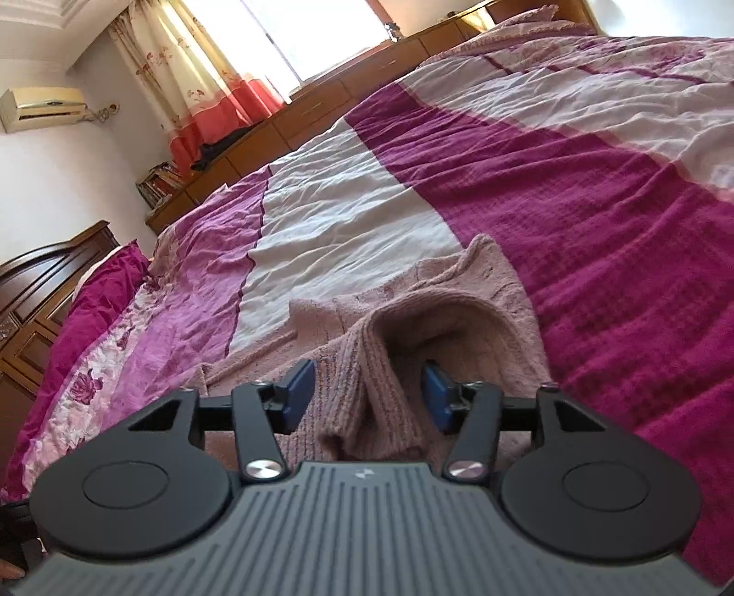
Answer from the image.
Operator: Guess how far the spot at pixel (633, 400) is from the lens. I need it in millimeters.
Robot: roughly 111 millimeters
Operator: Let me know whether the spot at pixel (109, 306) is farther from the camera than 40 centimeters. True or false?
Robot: true
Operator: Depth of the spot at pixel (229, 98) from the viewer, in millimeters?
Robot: roughly 2050 millimeters
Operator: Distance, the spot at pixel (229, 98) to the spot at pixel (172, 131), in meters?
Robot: roughly 0.512 meters
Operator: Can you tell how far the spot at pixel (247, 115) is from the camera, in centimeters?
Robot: roughly 212.8 centimeters
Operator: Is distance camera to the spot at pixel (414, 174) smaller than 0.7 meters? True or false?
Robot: true
